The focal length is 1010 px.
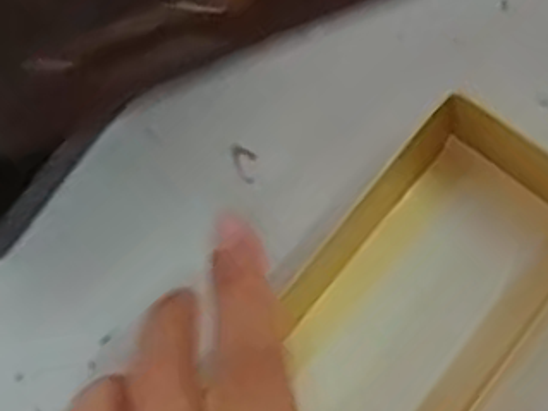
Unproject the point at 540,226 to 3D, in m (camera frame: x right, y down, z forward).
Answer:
(0.079, 0.006, 0.293)

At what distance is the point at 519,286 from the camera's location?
0.291m

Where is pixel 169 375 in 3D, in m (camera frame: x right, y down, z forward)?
(-0.025, 0.041, 0.250)

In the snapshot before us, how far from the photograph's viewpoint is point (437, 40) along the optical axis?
0.315 meters

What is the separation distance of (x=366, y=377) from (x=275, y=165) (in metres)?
0.071

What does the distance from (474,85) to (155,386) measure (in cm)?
13.5

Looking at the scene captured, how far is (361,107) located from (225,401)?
0.115 m

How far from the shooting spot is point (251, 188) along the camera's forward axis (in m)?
0.311

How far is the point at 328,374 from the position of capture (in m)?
0.288

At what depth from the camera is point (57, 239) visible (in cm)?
31.8

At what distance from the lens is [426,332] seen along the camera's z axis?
0.289 meters

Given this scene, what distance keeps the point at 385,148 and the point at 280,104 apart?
0.120 feet

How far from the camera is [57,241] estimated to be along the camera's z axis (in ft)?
1.044

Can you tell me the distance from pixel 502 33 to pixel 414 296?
0.294 feet

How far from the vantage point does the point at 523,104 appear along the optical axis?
1.003ft

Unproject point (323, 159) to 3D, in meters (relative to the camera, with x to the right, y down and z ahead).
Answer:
(0.015, -0.014, 0.311)

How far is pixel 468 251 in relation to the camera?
0.293 metres
